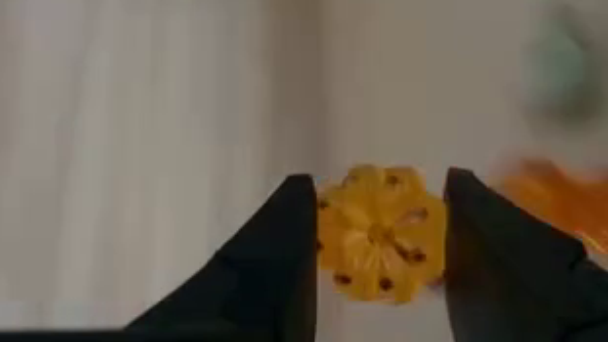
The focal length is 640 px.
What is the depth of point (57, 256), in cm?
27.5
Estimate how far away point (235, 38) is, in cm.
26.8
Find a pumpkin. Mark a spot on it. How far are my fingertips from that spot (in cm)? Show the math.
Where the fingertips would meet: pixel (395, 206), depth: about 11.0 cm
Pumpkin: pixel (382, 215), depth: about 10.3 cm
Ahead = object depth - fingertip depth = 10.3 - 11.0 = -0.7 cm
Right of the fingertips: about -0.3 cm
Down from the fingertips: about 0.0 cm
Distance = sqrt(ahead^2 + right^2 + down^2) = sqrt((-0.7)^2 + (-0.3)^2 + 0.0^2) = 0.8 cm
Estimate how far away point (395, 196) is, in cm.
10.5
